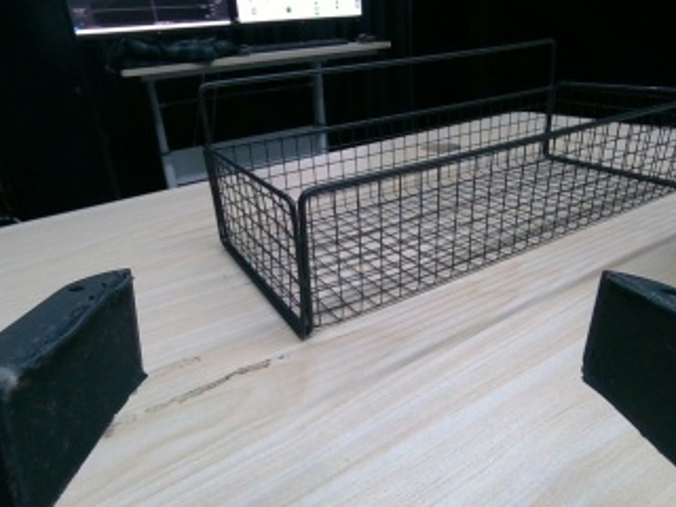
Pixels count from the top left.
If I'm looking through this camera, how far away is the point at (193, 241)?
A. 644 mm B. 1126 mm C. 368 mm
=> C
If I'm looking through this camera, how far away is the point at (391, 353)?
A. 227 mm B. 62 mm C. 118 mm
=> A
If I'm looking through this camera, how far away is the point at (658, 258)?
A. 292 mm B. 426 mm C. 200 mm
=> A
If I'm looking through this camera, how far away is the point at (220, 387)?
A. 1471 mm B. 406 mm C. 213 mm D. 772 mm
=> C
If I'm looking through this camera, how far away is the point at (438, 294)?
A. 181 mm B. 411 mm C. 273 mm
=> C
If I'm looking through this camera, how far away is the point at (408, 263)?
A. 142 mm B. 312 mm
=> B
